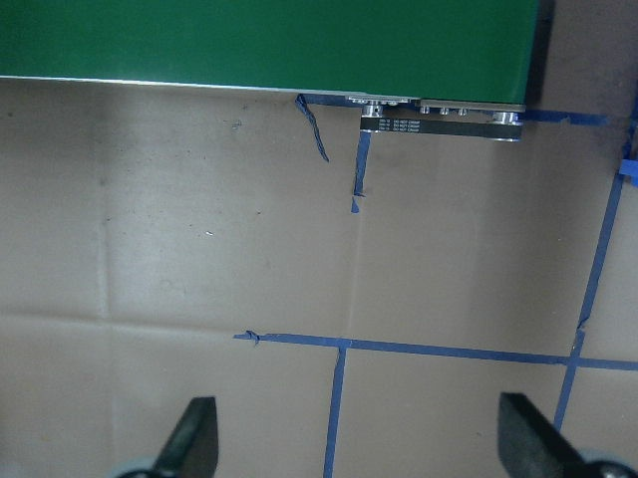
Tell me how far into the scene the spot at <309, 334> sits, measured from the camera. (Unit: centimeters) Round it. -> About 48 centimeters from the camera.
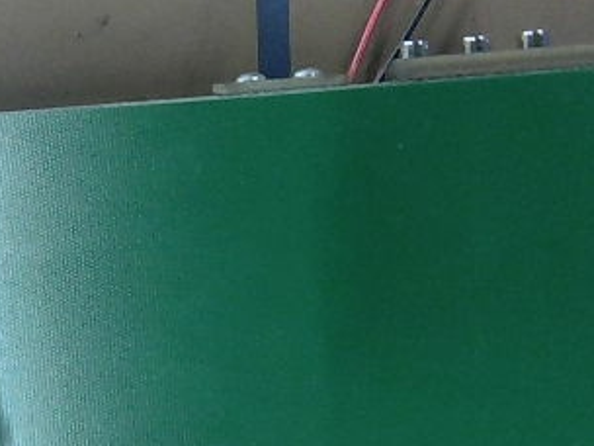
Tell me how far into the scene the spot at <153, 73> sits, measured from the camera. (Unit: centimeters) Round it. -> About 30 centimeters from the camera.
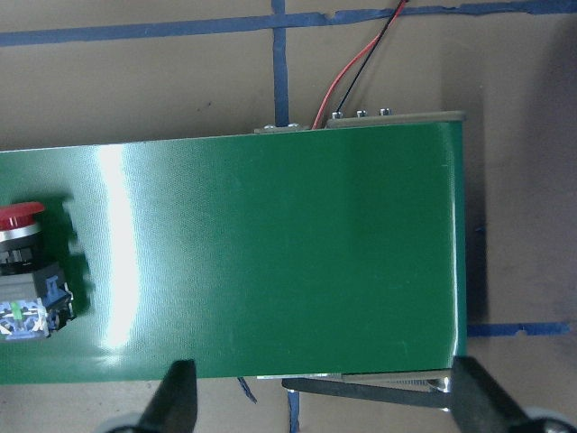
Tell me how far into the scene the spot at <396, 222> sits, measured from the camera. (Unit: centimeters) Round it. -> About 25 centimeters from the camera.
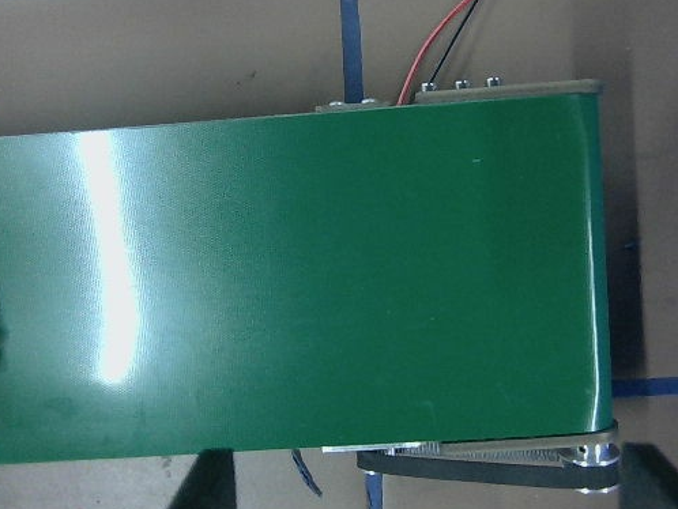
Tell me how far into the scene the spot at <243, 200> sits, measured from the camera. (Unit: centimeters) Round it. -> About 28 centimeters from the camera.
